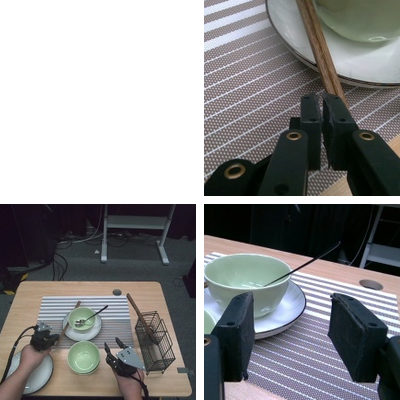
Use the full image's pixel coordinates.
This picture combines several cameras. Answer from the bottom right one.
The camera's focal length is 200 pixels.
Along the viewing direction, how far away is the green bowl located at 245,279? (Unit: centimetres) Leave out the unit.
32.8

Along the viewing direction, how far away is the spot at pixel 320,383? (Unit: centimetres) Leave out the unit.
22.2

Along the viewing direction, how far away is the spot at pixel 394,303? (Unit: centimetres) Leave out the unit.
39.6

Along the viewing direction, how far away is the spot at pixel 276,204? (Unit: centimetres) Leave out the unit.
142.4

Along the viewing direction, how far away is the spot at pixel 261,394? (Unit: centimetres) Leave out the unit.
19.9

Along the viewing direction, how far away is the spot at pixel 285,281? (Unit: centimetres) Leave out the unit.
25.3

